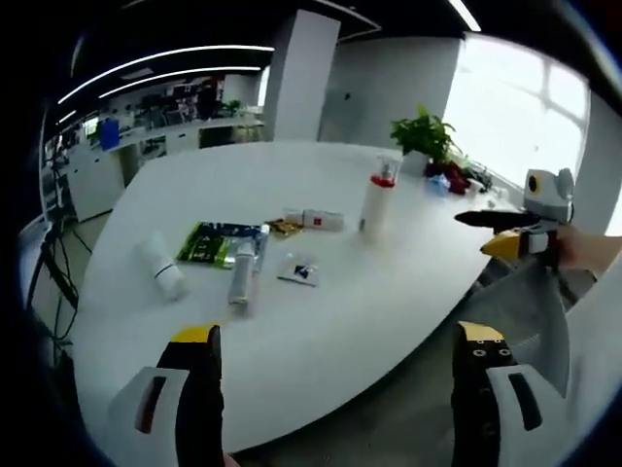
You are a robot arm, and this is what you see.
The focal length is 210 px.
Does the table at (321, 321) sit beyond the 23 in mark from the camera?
nope

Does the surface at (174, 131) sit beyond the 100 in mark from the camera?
nope

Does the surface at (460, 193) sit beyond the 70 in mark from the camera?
nope

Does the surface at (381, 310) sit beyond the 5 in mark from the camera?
yep

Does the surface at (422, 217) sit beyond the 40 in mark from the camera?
nope

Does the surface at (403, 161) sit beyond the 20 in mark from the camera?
yep

